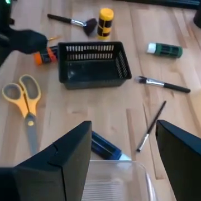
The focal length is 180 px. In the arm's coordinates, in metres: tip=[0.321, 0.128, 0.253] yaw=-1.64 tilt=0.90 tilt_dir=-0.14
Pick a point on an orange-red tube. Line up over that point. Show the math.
Orange-red tube: at (46, 54)
Where the gripper would land: (102, 182)
Error right in the picture ≈ -0.140 m
Error up in the picture ≈ 0.265 m
Picture right, in the arm's axes = (cos(yaw), sin(yaw)) = (cos(-1.64), sin(-1.64)) = (-0.069, -0.998)
Picture up, in the arm's axes = (-sin(yaw), cos(yaw)) = (0.998, -0.069)
Move = error right × picture right + error up × picture up = -0.140 × (-0.069, -0.998) + 0.265 × (0.998, -0.069) = (0.274, 0.121) m
New position = tip + move = (0.321, 0.128) + (0.274, 0.121) = (0.595, 0.249) m
Distance to move = √(0.274² + 0.121²) = 0.300 m
Already lined up (within 0.02 m)? 0.300 ≥ 0.02, so no
